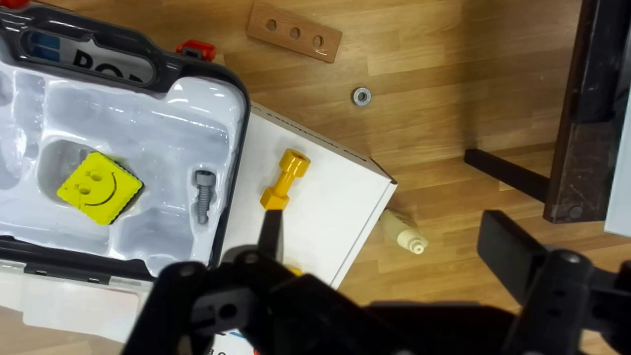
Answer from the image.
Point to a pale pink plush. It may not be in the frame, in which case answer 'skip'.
skip
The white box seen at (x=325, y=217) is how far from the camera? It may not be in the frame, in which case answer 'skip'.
About 16.5 inches from the camera.
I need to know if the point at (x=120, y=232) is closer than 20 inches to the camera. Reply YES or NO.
YES.
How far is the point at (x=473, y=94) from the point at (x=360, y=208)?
The distance is about 9.5 inches.
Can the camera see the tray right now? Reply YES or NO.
YES.
